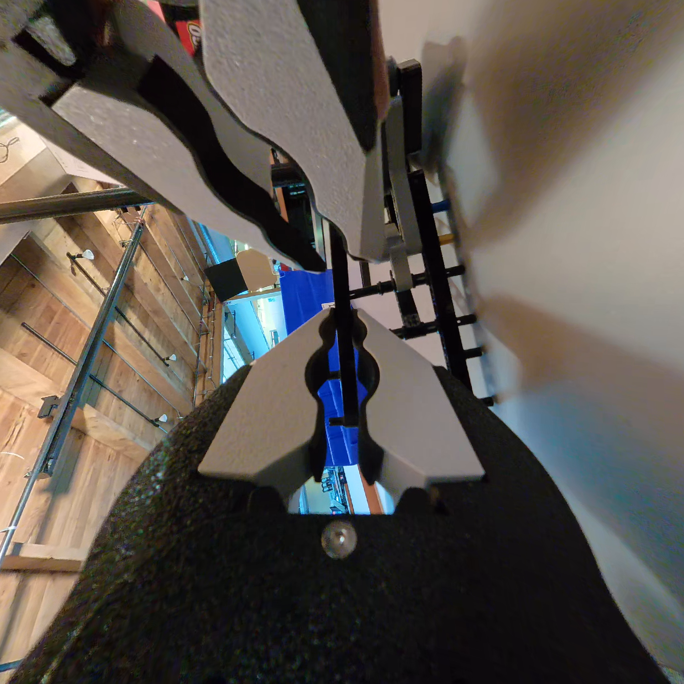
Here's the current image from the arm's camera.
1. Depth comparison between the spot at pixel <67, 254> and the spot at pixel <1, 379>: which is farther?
The spot at pixel <67, 254>, I'd say.
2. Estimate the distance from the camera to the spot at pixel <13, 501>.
It's about 2.40m away.
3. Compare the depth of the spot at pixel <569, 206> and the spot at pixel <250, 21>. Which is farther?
The spot at pixel <569, 206> is the more distant one.
